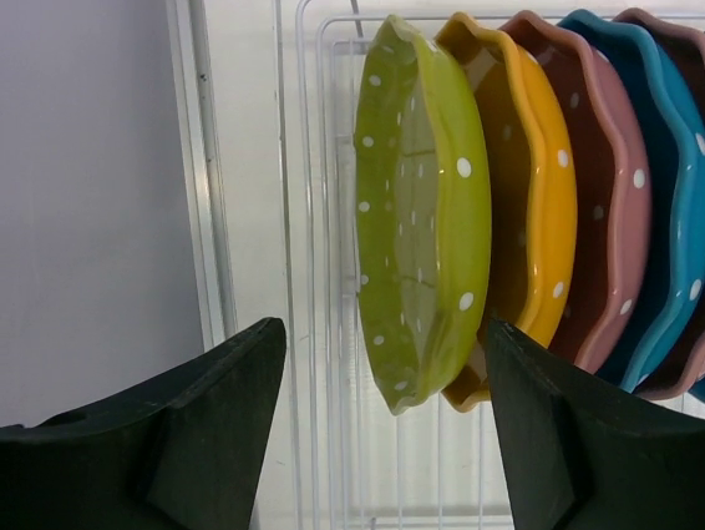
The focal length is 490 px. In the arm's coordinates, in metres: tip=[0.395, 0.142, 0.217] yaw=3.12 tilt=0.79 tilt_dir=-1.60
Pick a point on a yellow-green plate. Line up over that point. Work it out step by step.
Yellow-green plate: pixel (424, 207)
Where the gripper would land: (391, 287)
Gap right in the image ≈ 0.014 m
Gap up in the image ≈ 0.039 m
Image right, in the arm's axes = (cos(yaw), sin(yaw)) = (cos(3.12), sin(3.12)) = (-1.000, 0.022)
Image up, in the arm's axes = (-sin(yaw), cos(yaw)) = (-0.022, -1.000)
Move = gap right * image right + gap up * image up = 0.014 * (-1.000, 0.022) + 0.039 * (-0.022, -1.000) = (-0.015, -0.039) m
New position = tip + move = (0.395, 0.142) + (-0.015, -0.039) = (0.380, 0.103) m
Distance to move = sqrt((-0.015)^2 + (-0.039)^2) = 0.042 m
Lined up already (within 0.02 m)? 0.042 >= 0.02, so no
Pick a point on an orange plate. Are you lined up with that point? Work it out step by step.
Orange plate: pixel (544, 182)
Where the gripper would land: (391, 287)
Gap right in the image ≈ 0.053 m
Gap up in the image ≈ 0.046 m
Image right, in the arm's axes = (cos(yaw), sin(yaw)) = (cos(3.12), sin(3.12)) = (-1.000, 0.022)
Image up, in the arm's axes = (-sin(yaw), cos(yaw)) = (-0.022, -1.000)
Move = gap right * image right + gap up * image up = 0.053 * (-1.000, 0.022) + 0.046 * (-0.022, -1.000) = (-0.054, -0.045) m
New position = tip + move = (0.395, 0.142) + (-0.054, -0.045) = (0.341, 0.097) m
Distance to move = sqrt((-0.054)^2 + (-0.045)^2) = 0.070 m
Lined up (within 0.02 m)? 0.070 >= 0.02, so no
